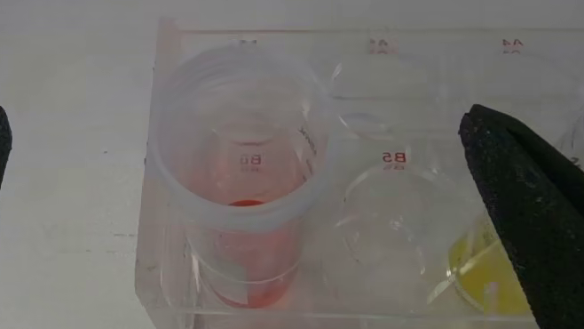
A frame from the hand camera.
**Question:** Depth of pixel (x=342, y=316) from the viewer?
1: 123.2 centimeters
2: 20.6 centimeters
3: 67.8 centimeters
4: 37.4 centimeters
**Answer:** 2

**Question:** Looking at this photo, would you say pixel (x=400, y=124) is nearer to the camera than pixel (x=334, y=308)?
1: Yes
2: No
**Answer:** 2

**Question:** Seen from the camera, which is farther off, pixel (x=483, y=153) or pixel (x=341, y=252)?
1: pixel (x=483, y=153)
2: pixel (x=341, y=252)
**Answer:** 2

